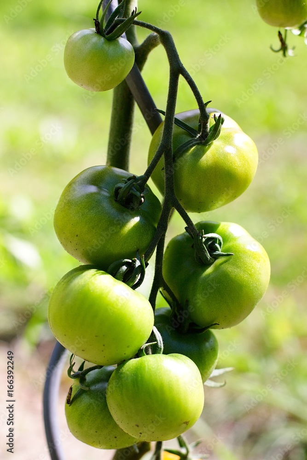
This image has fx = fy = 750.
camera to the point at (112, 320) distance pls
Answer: 16.6 in
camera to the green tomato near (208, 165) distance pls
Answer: 18.5 in
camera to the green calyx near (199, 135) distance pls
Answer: 18.9 in
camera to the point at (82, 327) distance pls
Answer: 16.6 in
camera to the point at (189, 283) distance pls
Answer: 19.2 in
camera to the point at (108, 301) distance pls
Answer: 16.6 in
